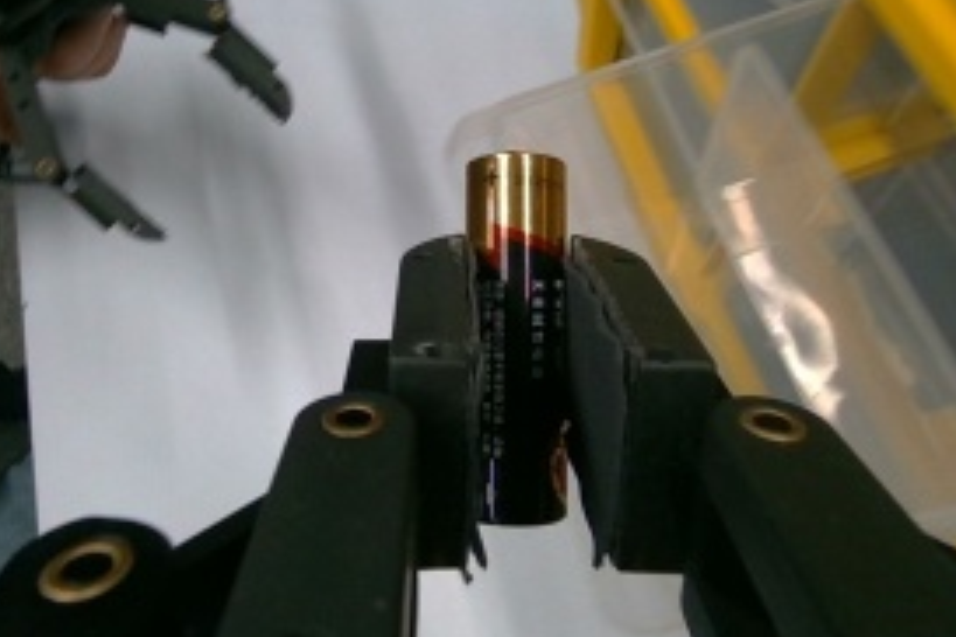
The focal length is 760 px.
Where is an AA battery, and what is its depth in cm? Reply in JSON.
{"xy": [516, 180], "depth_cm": 9.5}
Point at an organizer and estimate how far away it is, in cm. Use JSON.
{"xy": [866, 117], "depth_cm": 24.2}
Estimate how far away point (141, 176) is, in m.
0.418
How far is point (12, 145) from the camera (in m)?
0.270
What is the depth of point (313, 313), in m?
0.376
